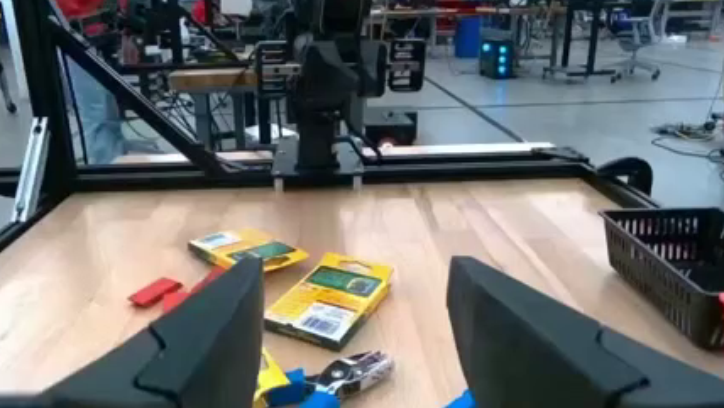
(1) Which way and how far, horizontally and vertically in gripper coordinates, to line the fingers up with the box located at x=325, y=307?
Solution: Right 1 mm and down 193 mm.
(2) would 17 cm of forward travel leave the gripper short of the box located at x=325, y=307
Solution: Yes.
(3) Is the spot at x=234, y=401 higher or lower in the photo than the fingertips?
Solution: Lower.
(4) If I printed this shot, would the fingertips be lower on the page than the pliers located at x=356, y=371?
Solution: No.
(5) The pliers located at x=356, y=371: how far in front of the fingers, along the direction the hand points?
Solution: Around 205 mm.
